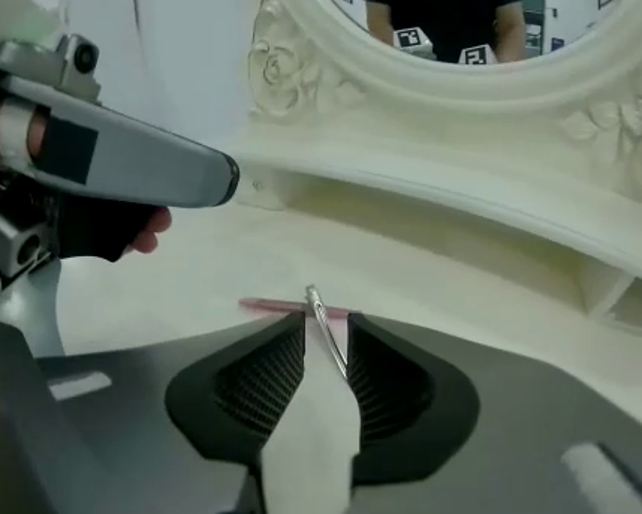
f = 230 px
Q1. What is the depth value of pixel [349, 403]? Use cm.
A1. The camera sees pixel [349, 403] at a depth of 14.7 cm.

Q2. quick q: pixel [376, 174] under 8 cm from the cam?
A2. No.

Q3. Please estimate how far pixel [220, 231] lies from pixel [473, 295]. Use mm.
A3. Measured in 3D, the distance from pixel [220, 231] to pixel [473, 295] is 306 mm.

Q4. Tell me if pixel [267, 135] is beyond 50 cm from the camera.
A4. No.

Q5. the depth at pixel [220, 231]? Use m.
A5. From where the picture was taken, pixel [220, 231] is about 0.297 m away.

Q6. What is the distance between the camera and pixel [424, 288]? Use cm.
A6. From the lens, pixel [424, 288] is about 20.6 cm away.

